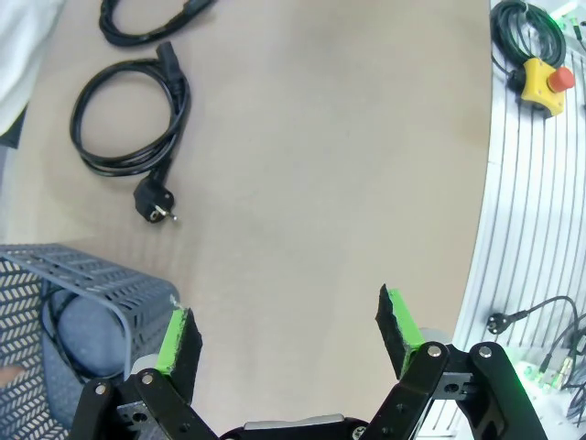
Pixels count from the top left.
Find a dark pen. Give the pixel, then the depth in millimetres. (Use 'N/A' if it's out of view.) N/A
Tell me the distance from the viewpoint to point (255,252). I need it in millimetres. Roughly is fine. Digits only. 332
does the yellow emergency-stop box sit further than 300 mm away from the lens
Answer yes or no. (Use 'N/A' if it's out of view.) Yes
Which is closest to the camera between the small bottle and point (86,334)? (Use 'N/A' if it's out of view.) N/A
Any idea how far point (250,232) is from point (126,44)? I need it in millimetres. Roughly is fine. Digits only. 273
